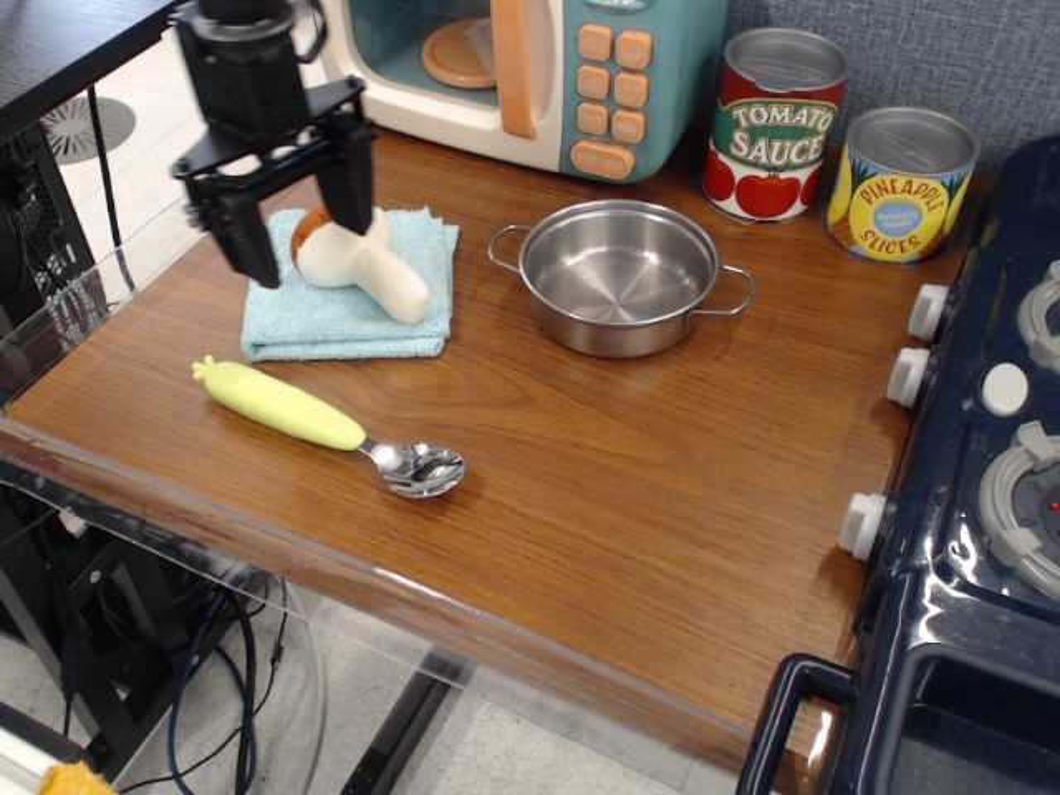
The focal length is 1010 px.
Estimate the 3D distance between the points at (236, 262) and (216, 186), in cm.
4.9
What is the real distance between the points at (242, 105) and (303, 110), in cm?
2.7
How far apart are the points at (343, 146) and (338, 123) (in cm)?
1.1
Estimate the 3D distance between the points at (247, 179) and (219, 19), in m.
0.068
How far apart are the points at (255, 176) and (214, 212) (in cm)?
2.7
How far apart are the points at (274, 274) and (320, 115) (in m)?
0.072
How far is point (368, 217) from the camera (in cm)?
48.1
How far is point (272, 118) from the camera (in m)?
0.418
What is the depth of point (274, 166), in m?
0.441
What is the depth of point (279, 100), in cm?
41.7
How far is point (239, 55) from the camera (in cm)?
39.6
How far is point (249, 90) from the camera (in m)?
0.406
